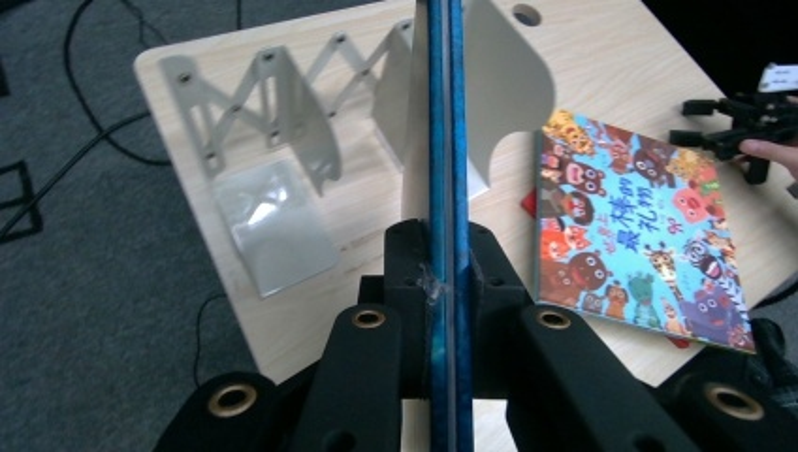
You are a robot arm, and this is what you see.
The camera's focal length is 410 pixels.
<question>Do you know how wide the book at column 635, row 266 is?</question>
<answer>approx. 26.1 cm</answer>
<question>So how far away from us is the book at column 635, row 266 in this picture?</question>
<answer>approx. 45.3 cm</answer>
